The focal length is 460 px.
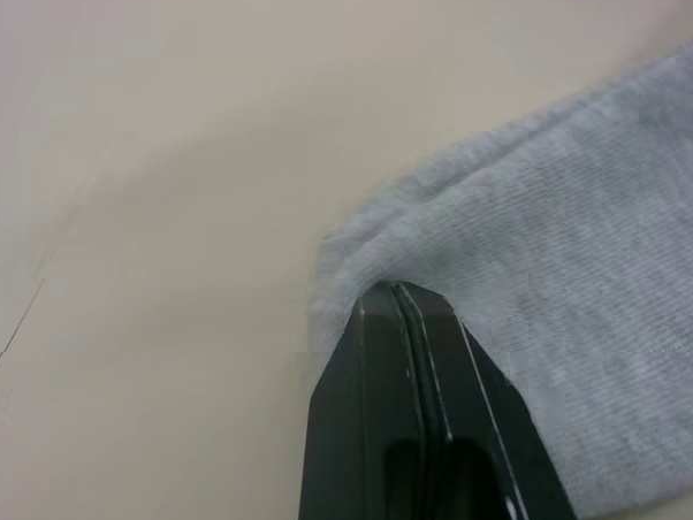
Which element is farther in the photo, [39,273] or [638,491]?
[39,273]

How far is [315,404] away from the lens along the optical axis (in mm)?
74

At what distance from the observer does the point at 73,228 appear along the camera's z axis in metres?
0.17

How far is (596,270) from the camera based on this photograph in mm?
90

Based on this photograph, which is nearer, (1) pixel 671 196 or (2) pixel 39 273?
(1) pixel 671 196

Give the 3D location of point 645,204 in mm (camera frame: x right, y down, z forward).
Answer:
(61, -11, 92)

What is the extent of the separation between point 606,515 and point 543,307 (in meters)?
0.04

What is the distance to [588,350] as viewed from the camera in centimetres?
8.6

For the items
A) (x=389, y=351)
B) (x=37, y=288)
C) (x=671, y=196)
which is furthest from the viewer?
(x=37, y=288)

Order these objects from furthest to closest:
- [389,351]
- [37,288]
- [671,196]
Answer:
[37,288] → [671,196] → [389,351]

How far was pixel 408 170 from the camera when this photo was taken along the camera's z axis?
10.2 centimetres

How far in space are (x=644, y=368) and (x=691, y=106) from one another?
5.6cm

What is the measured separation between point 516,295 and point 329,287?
0.127 ft

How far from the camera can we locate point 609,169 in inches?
3.67

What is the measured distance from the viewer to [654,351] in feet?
0.27

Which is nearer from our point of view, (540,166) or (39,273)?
(540,166)

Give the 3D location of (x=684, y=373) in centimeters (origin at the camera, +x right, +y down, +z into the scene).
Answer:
(6.1, 2.0, 8.1)

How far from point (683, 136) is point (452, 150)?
0.05m

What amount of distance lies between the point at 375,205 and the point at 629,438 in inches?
2.62

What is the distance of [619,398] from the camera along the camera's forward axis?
0.08m

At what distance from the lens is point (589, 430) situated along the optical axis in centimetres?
8.1

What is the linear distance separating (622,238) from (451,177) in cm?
3.6

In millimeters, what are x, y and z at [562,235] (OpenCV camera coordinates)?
(44, -5, 93)
